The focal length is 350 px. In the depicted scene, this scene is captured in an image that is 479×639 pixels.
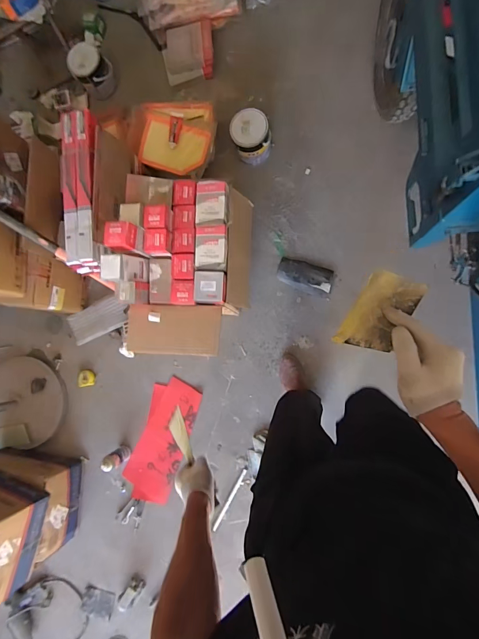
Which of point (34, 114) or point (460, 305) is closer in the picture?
point (460, 305)

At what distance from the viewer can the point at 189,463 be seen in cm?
74.2

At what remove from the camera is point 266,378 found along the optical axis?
147.5 cm

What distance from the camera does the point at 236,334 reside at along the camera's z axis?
59.24 inches

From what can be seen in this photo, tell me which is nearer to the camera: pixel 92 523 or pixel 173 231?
pixel 173 231

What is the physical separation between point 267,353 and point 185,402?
41.8 cm

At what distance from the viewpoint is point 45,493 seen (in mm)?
1267

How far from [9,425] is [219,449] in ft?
2.988

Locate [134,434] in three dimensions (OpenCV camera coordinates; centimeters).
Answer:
(-46.3, 50.6, 152.4)

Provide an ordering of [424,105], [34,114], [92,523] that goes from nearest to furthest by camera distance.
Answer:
1. [424,105]
2. [92,523]
3. [34,114]

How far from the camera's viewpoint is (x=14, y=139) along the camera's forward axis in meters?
1.291

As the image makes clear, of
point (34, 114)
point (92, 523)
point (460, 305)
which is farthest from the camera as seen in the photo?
point (34, 114)

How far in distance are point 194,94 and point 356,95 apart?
71.5 centimetres

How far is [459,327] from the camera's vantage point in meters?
1.168

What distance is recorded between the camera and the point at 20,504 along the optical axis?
121.1 centimetres

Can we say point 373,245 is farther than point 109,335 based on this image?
No

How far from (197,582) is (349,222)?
1302 mm

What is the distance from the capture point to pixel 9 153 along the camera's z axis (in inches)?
50.29

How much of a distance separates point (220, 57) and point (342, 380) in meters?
1.529

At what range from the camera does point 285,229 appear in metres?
1.519

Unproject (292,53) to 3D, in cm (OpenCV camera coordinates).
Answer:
(23.1, -116.7, 151.5)

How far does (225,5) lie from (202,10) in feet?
0.358

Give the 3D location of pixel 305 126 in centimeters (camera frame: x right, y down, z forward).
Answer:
(28.6, -83.7, 149.8)
